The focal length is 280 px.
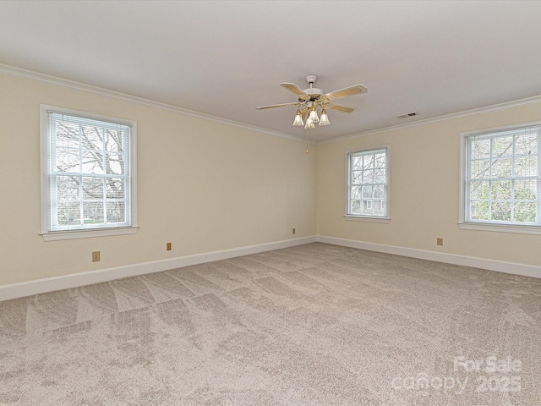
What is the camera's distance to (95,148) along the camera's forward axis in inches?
139

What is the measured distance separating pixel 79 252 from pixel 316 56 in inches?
139

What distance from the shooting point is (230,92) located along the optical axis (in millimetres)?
3555

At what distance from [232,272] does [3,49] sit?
3406 mm

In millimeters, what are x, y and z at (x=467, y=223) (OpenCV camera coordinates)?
(3124, 328, 4379)

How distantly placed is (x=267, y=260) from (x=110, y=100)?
130 inches

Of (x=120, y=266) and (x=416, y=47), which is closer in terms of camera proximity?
(x=416, y=47)

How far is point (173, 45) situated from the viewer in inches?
96.3

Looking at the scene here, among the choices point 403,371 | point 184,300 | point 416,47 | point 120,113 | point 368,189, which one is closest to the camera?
point 403,371

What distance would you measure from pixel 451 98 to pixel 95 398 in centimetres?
477

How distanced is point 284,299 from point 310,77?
7.93 ft

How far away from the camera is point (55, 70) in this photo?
9.78 feet

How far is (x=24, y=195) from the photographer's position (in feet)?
10.0

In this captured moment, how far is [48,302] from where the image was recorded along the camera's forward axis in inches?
113

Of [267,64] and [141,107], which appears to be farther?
[141,107]

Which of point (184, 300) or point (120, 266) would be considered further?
point (120, 266)

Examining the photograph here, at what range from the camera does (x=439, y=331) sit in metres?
2.28

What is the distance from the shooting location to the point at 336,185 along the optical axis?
246 inches

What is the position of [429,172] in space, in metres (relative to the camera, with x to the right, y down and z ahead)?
(2.76, -0.52, 4.80)

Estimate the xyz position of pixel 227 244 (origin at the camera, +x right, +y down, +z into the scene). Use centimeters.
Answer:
(-76, 73, 496)

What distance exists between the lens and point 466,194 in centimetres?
442

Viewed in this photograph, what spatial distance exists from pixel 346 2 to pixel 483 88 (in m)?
2.57

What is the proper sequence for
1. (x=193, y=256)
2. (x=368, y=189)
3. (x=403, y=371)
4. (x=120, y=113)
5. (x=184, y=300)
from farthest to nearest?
1. (x=368, y=189)
2. (x=193, y=256)
3. (x=120, y=113)
4. (x=184, y=300)
5. (x=403, y=371)
